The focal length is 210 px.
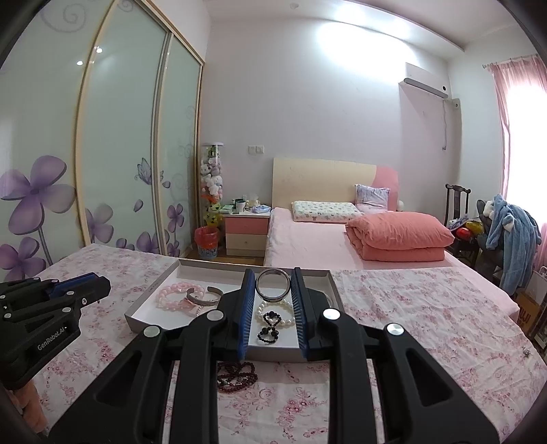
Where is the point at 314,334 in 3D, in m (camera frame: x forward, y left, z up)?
(0.070, -0.015, -0.042)

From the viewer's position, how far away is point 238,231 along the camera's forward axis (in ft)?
6.871

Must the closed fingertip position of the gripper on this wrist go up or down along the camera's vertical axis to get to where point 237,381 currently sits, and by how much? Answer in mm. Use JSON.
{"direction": "down", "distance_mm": 153}

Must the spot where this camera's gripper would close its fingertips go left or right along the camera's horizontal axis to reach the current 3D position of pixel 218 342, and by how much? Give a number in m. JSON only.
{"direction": "left", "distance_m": 0.021}

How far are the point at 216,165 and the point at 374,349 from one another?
7.269 ft

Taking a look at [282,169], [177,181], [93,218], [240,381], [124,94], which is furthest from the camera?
[282,169]

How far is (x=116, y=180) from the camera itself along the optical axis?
1025 millimetres

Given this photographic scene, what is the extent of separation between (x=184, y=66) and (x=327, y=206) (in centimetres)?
206.3

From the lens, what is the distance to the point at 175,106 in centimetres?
159.2

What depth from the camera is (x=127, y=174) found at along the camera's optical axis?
1.135m

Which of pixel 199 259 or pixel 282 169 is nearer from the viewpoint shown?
pixel 199 259

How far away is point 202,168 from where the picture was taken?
2.091 meters

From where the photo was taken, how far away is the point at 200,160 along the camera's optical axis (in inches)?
86.45

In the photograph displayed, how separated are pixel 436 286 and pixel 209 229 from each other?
6.793ft

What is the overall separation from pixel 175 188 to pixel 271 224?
0.969 metres

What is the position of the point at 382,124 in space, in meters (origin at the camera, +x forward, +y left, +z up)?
(2.078, -1.292, 1.161)

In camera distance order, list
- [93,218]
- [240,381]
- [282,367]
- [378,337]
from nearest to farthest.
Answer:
[378,337] → [240,381] → [282,367] → [93,218]

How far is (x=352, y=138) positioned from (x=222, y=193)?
161.1 centimetres

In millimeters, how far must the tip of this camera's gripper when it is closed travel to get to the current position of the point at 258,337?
187

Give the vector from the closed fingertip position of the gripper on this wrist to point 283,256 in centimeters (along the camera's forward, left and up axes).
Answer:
(110.5, -5.7, -17.0)

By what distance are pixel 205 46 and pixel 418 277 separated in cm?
297.3

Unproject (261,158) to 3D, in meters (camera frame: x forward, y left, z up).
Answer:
(2.251, 0.129, 0.689)

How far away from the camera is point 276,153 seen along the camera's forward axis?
7.317ft

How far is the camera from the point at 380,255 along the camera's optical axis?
1.150 m

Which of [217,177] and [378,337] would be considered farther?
[217,177]

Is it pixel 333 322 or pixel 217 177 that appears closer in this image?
pixel 333 322

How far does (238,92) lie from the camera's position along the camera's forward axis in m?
2.055
